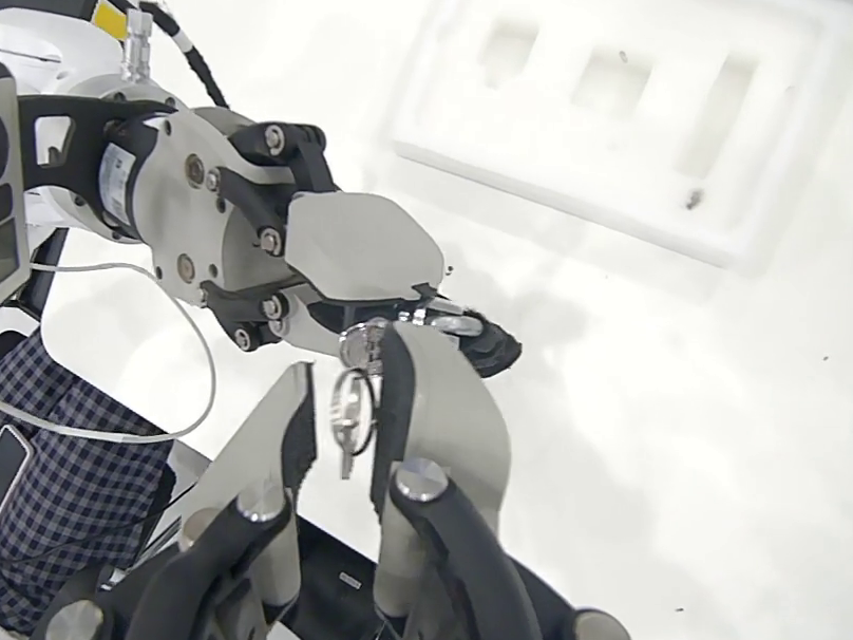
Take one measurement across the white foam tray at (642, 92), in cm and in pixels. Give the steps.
Actual span: about 31.7 cm
Edge pixels: (431, 12), (800, 141)
Apparent span = sqrt((800 - 431)^2 + (141 - 12)^2) = 391 px
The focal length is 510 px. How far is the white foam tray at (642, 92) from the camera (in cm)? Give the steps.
Depth = focal length * actual span / apparent span = 510 * 31.7 / 391 = 41.3 cm
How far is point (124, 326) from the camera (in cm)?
60.8
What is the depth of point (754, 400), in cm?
39.1
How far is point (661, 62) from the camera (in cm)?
38.3
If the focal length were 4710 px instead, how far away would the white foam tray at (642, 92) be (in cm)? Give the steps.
Depth = focal length * actual span / apparent span = 4710 * 31.7 / 391 = 381.9 cm
